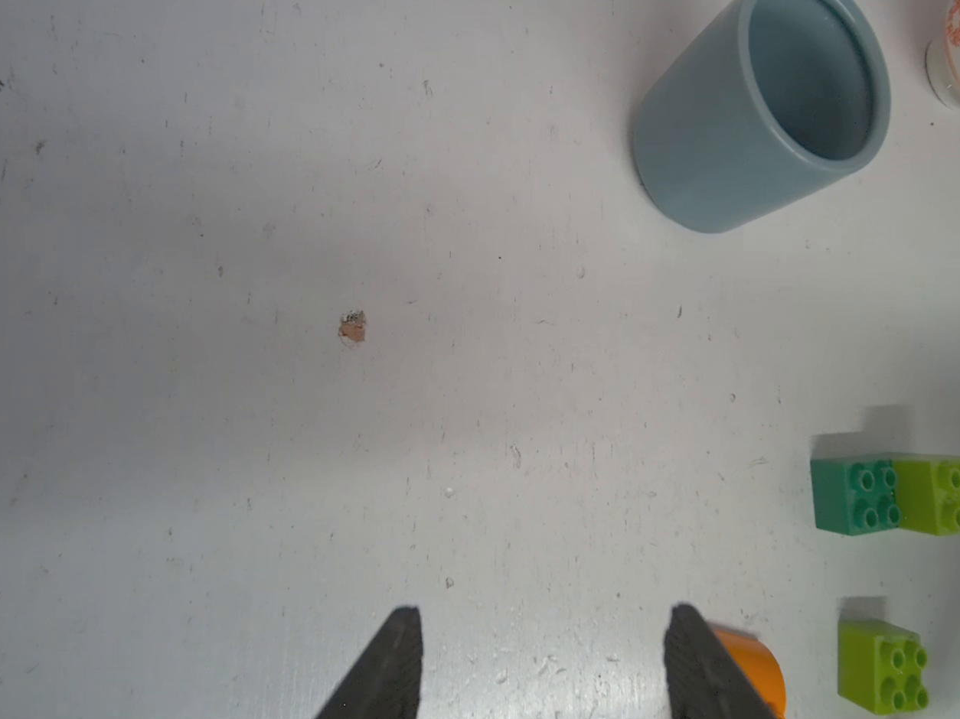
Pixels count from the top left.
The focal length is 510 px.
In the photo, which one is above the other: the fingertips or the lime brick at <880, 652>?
the fingertips
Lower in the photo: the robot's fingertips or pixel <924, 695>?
pixel <924, 695>
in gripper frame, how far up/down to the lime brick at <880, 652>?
14.7 cm down
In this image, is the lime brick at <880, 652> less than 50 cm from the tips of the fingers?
yes
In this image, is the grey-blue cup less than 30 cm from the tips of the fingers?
yes
